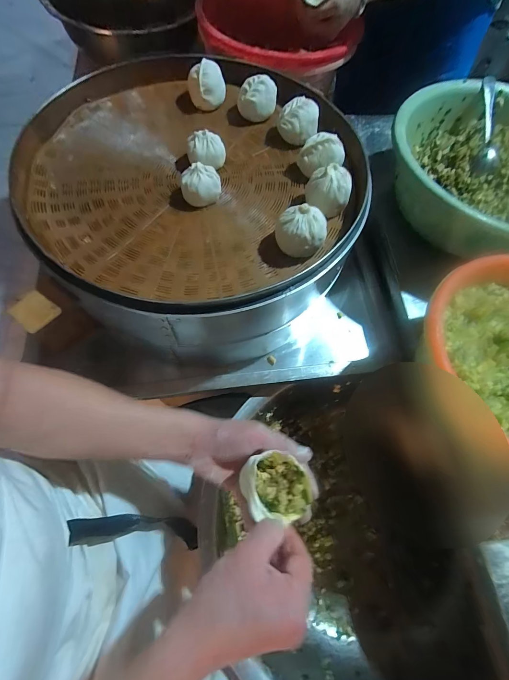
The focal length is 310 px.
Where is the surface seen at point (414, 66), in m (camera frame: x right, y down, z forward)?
(0.346, -0.589, 0.684)

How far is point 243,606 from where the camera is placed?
0.231m

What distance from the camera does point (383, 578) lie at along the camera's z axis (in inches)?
20.48

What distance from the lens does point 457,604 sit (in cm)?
48.9

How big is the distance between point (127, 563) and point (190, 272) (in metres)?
0.364

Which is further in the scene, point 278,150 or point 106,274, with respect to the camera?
point 278,150

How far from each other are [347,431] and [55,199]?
2.061ft

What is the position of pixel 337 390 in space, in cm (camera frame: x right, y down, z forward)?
(15.8, 9.8, 59.1)

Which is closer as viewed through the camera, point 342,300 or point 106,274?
point 106,274

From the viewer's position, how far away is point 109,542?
1.195 ft

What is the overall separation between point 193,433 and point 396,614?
1.603 feet

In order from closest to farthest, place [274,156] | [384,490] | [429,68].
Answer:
[274,156], [384,490], [429,68]

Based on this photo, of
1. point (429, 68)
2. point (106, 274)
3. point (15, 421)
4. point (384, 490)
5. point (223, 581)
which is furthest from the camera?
point (429, 68)

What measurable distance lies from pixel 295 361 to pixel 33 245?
40.2 cm

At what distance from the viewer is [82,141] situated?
1.643 feet

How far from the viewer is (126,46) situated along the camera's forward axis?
0.640 metres

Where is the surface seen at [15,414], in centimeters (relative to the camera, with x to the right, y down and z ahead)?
(-23.2, 7.2, 29.8)

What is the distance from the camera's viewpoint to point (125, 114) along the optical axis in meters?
0.540

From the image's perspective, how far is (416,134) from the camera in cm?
57.9

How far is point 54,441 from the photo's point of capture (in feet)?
1.035

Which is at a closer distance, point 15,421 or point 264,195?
point 15,421

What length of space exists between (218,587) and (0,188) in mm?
1990

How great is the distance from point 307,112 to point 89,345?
0.498 metres
